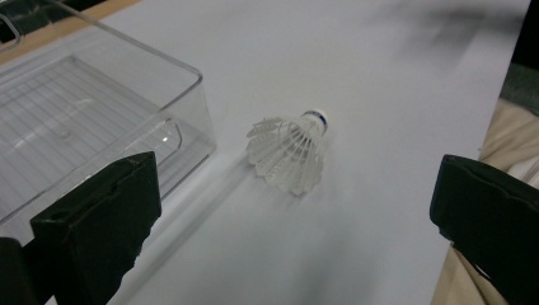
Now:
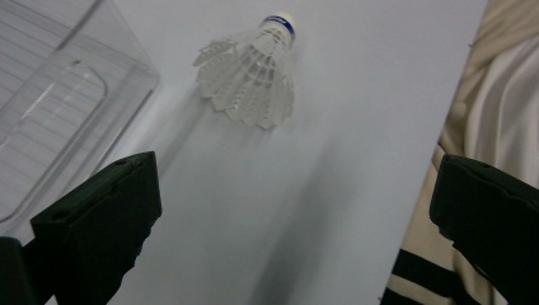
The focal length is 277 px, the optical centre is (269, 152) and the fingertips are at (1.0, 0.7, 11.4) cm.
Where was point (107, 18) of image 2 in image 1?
[193, 98]
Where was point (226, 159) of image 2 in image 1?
[260, 216]
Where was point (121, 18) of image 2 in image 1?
[204, 96]
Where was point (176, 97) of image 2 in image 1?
[225, 162]
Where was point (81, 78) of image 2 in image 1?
[168, 131]
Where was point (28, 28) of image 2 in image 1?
[131, 105]
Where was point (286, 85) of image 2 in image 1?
[317, 161]
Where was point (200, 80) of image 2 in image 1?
[248, 150]
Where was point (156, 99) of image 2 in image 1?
[210, 163]
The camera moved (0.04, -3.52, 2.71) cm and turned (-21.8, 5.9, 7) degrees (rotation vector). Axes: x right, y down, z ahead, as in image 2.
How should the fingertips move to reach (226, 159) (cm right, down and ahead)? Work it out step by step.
Same point in image 1: (260, 216)
Lens distortion: small
With the camera's turn undone = (260, 216) rotated by (21.8, -5.9, -7) degrees = (233, 112)
Parallax in y = 112 - 159 = -47 px
Pixels from centre = 112 - 152 = -40 px
Depth = (focal length * move down - pixels from centre * move ahead) / parallax = (277 * (-3.52) - (-40) * 2.71) / (-47) = (-975.04 - (-108.4)) / (-47) = -866.64 / (-47) = 18.4 cm
Right of the camera = (x - centre x) * depth / focal length = (226 - 269) * 18.4 / 277 = -2.9 cm
Down from the camera = (y - centre y) * depth / focal length = (159 - 152) * 18.4 / 277 = 0.5 cm
Offset = (right, down, depth) - fingertips = (-2.9, 0.5, 18.4) - (1.0, 0.7, 11.4) = (-3.9, -0.2, 7.0) cm
Is that point where the fingertips would close? no
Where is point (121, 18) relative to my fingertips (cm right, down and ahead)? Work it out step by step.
Same point in image 1: (204, 96)
Lens distortion: small
With the camera's turn undone = (204, 96) rotated by (21.8, -5.9, -7) degrees = (144, -21)
Parallax in y = -21 - 18 = -39 px
Pixels from centre = -21 - 152 = -173 px
Depth = (focal length * move down - pixels from centre * move ahead) / parallax = (277 * (-3.52) - (-173) * 2.71) / (-39) = (-975.04 - (-468.83)) / (-39) = -506.21 / (-39) = 13.0 cm
Right of the camera = (x - centre x) * depth / focal length = (121 - 269) * 13.0 / 277 = -6.9 cm
Down from the camera = (y - centre y) * depth / focal length = (18 - 152) * 13.0 / 277 = -6.3 cm
Offset = (right, down, depth) - fingertips = (-6.9, -6.3, 13.0) - (1.0, 0.7, 11.4) = (-7.9, -7.0, 1.6) cm
Is that point where the fingertips would close? no
